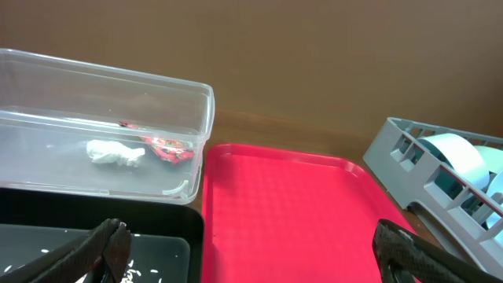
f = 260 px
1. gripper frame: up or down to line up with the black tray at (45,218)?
Down
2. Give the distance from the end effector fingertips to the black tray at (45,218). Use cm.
Around 26.2 centimeters
